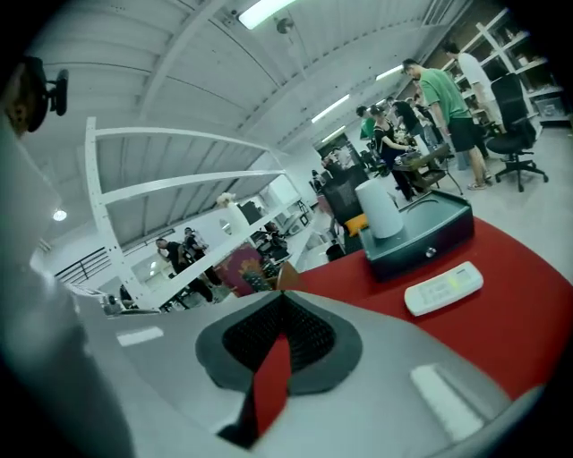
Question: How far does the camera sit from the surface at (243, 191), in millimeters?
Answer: 1581 millimeters

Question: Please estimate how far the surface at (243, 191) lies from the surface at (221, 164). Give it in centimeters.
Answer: 43.2 centimeters

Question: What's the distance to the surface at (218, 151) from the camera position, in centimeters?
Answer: 120.8 centimeters

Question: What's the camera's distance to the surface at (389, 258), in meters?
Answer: 0.220 meters

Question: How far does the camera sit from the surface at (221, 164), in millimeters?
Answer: 1452 millimeters

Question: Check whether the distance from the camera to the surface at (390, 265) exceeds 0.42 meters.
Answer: no

